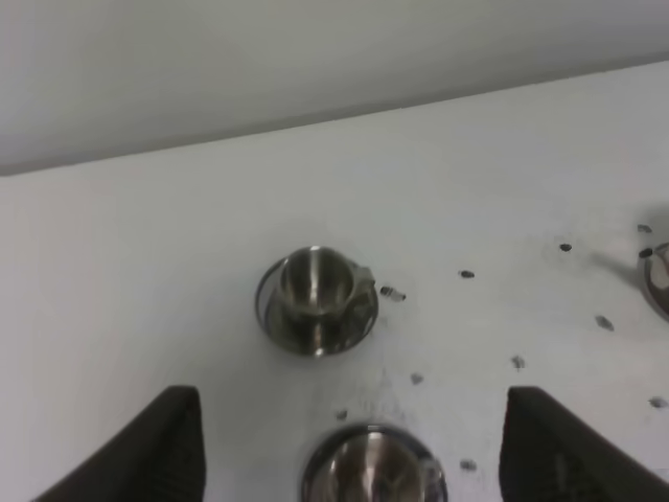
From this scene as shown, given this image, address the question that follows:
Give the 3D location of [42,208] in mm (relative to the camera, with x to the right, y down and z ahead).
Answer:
(-254, -40, 545)

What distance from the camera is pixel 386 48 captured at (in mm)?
652

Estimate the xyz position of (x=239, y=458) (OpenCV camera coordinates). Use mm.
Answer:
(-68, 138, 432)

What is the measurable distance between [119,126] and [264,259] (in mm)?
232

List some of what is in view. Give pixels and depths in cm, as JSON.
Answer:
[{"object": "cups", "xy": [316, 283], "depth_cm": 49.0}]

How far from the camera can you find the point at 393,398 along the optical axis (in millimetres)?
461

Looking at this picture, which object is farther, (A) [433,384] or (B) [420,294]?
(B) [420,294]

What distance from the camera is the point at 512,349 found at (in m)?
0.490

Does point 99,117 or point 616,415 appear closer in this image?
point 616,415

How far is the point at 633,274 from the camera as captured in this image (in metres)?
0.536

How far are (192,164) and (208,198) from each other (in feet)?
0.141

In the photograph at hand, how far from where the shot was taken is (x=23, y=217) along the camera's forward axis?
0.538 meters

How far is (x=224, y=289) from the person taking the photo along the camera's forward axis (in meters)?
0.507

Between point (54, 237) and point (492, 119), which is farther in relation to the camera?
point (492, 119)

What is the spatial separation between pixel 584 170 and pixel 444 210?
14.8 cm

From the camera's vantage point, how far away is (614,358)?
490 millimetres

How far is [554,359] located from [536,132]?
0.816 feet

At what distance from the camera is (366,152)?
60.3 cm
